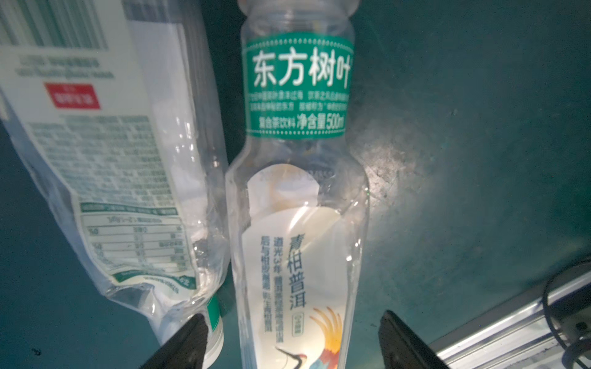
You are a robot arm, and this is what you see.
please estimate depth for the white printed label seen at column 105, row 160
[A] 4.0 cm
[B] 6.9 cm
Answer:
B
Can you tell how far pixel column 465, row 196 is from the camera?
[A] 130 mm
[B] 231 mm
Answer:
A
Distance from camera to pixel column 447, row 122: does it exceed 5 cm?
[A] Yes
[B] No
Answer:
A
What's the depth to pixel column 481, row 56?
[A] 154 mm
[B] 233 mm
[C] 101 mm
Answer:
C
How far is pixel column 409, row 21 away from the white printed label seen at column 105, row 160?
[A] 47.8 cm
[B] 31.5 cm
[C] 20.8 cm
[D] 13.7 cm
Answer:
D
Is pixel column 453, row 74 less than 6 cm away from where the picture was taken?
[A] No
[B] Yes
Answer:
A
